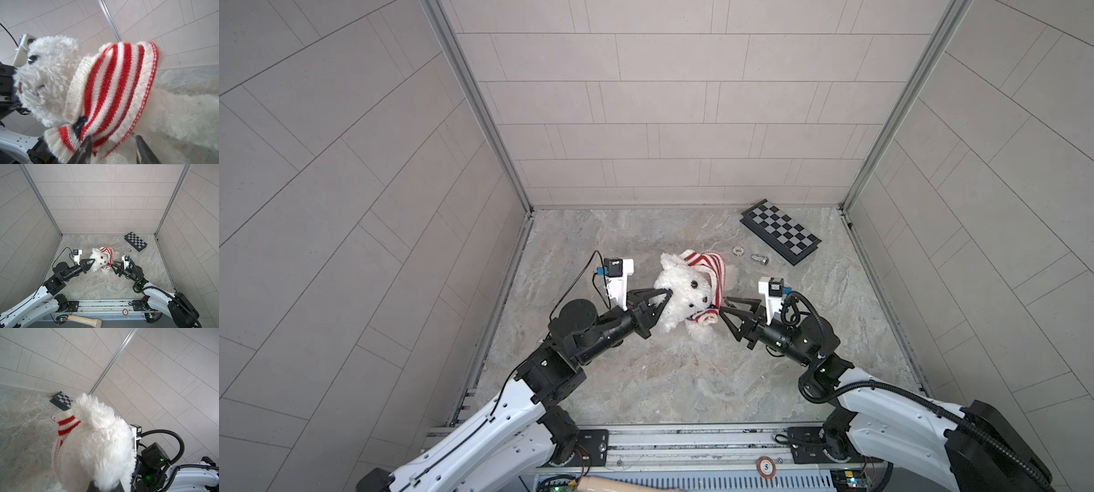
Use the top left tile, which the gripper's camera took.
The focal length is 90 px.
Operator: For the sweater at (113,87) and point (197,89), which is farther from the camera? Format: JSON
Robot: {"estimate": "point (197,89)"}
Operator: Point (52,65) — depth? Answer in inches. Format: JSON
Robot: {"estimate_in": 4.1}
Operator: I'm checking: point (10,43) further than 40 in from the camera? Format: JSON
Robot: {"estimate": false}
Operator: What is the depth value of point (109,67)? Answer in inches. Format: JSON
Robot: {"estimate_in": 4.0}
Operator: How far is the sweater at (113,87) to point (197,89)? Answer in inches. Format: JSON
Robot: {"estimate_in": 16.6}
